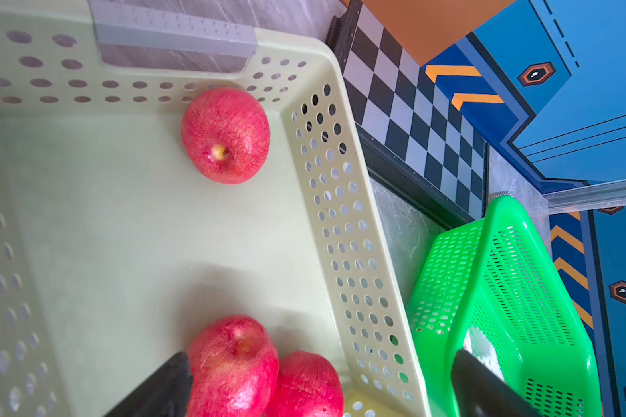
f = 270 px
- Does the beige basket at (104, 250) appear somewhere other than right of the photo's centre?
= yes
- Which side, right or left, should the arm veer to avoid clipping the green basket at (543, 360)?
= left
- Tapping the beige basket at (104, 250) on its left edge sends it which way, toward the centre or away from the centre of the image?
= toward the centre
